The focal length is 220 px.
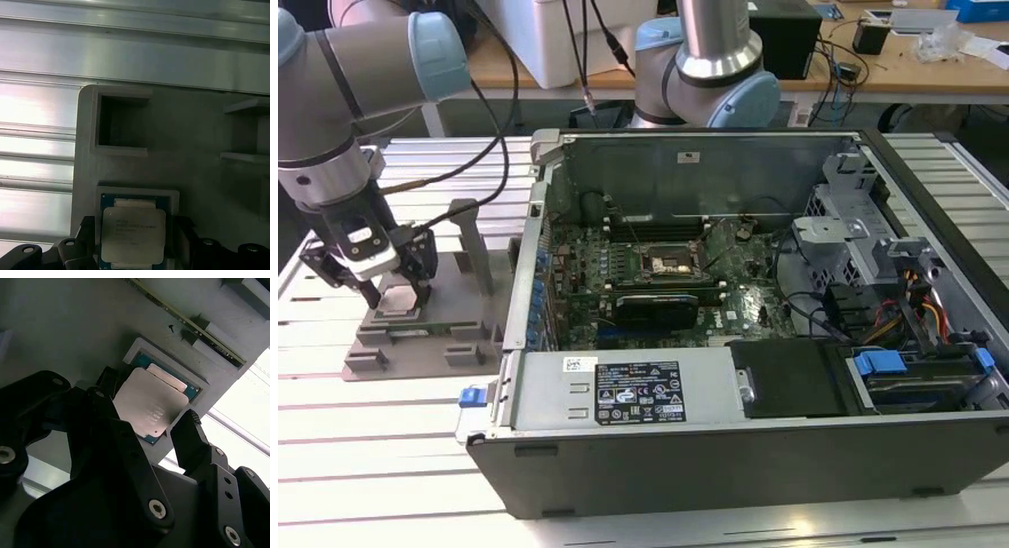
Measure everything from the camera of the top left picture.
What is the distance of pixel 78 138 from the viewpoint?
0.524 ft

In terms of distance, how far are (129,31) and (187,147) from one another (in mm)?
97

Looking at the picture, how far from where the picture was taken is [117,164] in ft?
0.527

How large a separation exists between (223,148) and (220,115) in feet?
0.079

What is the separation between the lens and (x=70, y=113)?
16.4 cm

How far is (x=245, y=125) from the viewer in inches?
6.65

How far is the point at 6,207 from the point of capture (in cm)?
16.1

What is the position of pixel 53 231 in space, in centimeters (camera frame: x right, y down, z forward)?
(-6.2, 7.3, 16.3)

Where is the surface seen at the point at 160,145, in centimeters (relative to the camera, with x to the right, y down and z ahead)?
(1.8, 0.8, 16.4)

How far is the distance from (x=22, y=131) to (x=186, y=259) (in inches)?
5.43

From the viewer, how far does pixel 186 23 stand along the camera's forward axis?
0.173 m

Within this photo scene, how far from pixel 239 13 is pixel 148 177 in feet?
0.467

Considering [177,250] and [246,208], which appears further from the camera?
[246,208]

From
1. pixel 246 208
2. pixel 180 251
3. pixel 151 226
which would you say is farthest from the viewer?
pixel 246 208

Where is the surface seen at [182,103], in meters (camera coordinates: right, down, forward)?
(0.034, -0.023, 0.165)

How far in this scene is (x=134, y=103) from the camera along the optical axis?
148mm

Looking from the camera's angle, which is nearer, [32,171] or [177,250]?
[177,250]

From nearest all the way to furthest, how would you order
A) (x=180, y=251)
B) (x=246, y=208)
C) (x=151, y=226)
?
(x=180, y=251) → (x=151, y=226) → (x=246, y=208)

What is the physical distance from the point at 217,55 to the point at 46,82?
0.428 feet

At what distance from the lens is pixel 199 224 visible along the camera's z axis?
0.549 ft

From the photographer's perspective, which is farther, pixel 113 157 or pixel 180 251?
pixel 113 157

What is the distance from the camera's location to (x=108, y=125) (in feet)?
0.503
